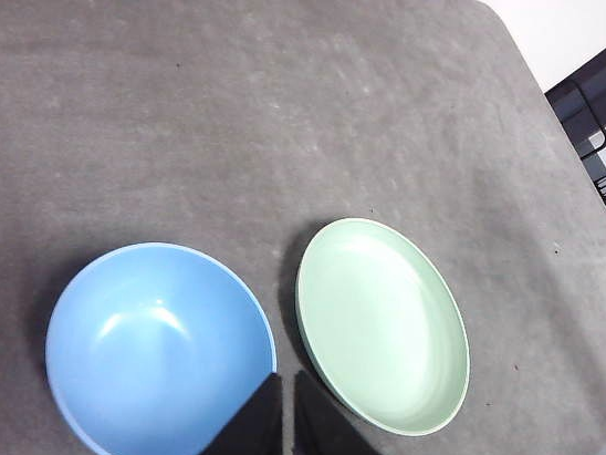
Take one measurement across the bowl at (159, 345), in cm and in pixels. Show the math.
Physical size ≈ 13.8 cm
Edge pixels: (75, 433), (226, 267)
Size in pixels = √((226 − 75)² + (433 − 267)²) = 224 px
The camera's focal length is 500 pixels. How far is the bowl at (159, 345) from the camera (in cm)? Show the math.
Distance from the camera = focal length × physical size ÷ size in pixels = 500 × 13.8 ÷ 224 = 30.8 cm
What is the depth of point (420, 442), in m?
0.44
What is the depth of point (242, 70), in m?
0.51
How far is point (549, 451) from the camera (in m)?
0.53
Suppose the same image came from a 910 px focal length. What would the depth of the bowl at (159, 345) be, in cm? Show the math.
Distance from the camera = focal length × physical size ÷ size in pixels = 910 × 13.8 ÷ 224 = 56.1 cm
